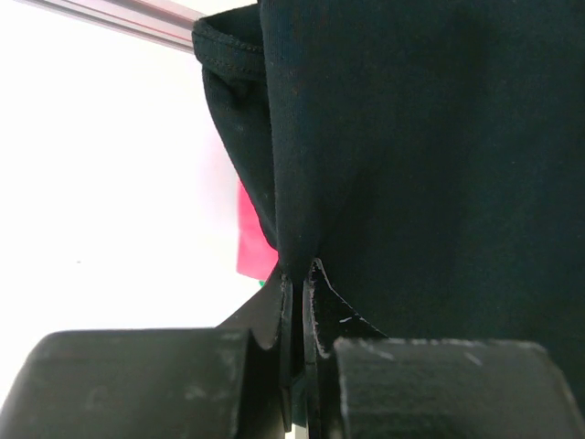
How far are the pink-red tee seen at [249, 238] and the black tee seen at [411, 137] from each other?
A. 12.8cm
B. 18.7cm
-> B.
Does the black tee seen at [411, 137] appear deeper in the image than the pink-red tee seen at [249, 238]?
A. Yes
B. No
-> B.
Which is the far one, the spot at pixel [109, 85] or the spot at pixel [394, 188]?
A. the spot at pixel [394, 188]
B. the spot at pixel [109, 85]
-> B.
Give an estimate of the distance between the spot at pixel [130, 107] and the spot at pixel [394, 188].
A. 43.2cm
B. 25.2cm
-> B.
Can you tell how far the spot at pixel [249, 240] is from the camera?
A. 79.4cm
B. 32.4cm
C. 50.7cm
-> B.
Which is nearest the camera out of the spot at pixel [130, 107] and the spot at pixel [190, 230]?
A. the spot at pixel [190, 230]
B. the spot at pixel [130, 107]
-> B.
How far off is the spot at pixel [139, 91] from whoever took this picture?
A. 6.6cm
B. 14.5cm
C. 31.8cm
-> C.
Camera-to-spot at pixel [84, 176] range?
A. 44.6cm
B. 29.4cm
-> B.
